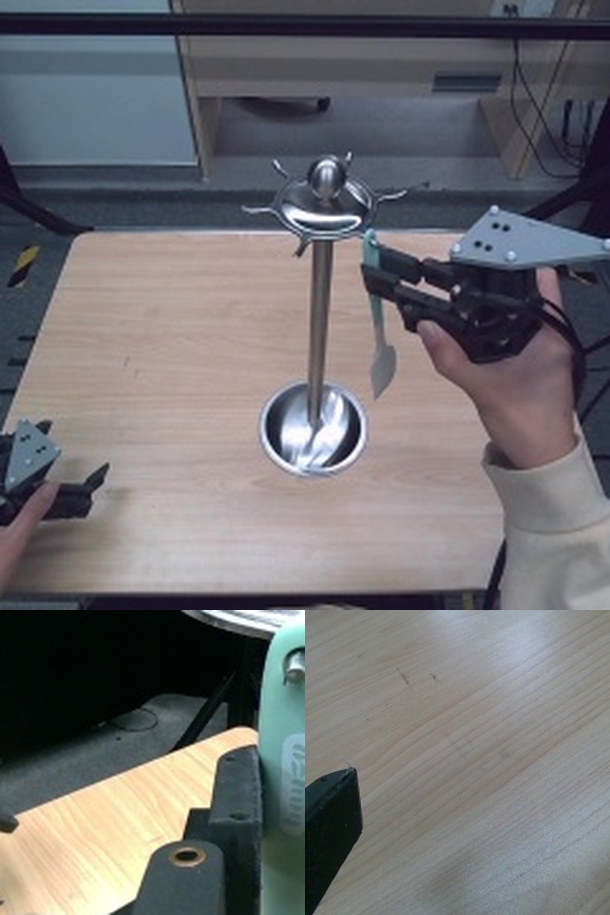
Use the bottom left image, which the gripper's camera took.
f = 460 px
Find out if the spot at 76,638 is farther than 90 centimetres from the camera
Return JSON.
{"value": true}

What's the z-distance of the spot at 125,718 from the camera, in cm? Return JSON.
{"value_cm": 206.9}

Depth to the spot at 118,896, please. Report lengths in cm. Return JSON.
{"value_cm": 53.2}

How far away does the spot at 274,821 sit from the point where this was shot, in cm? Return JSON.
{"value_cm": 10.3}

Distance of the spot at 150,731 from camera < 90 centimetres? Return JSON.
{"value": false}

